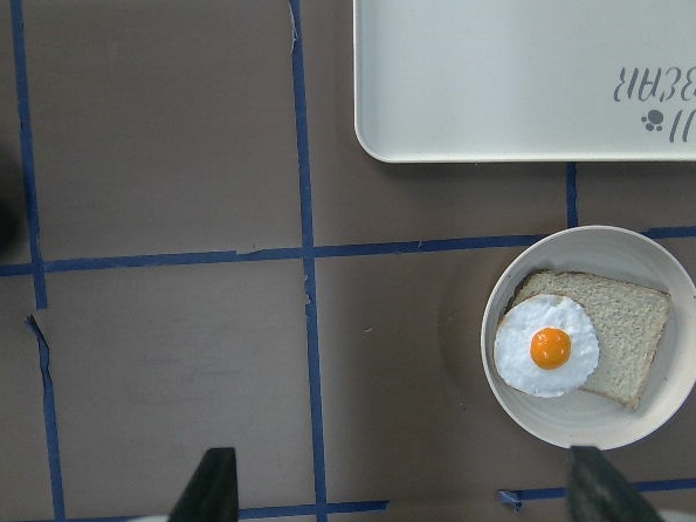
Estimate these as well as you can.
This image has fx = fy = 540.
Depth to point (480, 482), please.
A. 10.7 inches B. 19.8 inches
B.
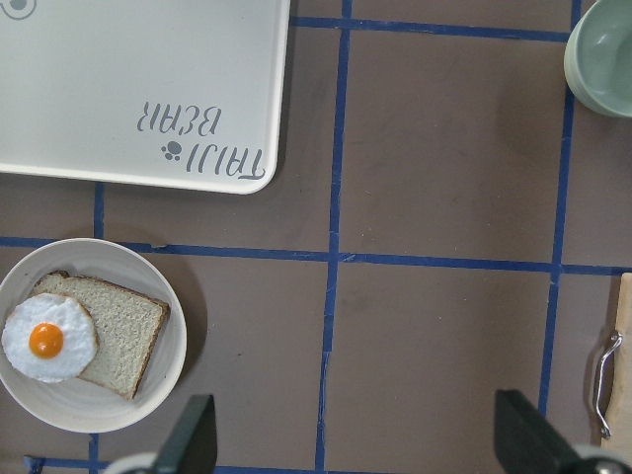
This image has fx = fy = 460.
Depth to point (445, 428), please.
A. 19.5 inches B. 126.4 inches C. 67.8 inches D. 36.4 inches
A.
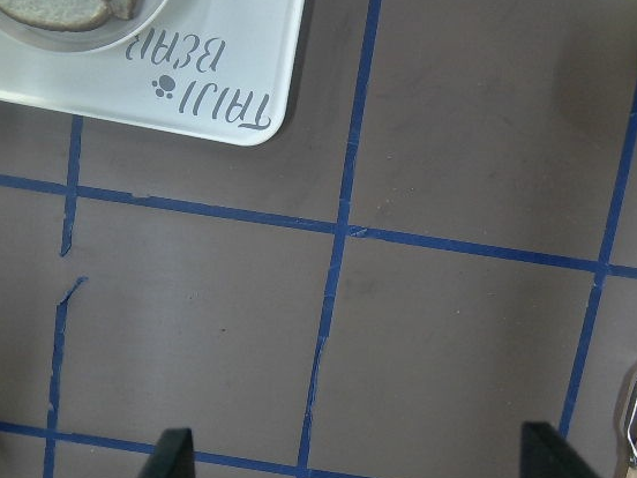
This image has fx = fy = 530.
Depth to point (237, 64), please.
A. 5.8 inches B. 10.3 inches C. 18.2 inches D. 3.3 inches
C.
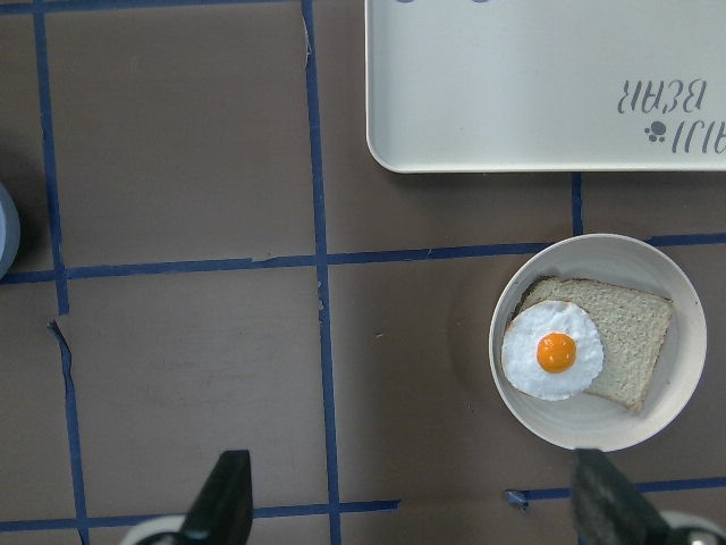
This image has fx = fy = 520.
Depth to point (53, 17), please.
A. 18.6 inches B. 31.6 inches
A.
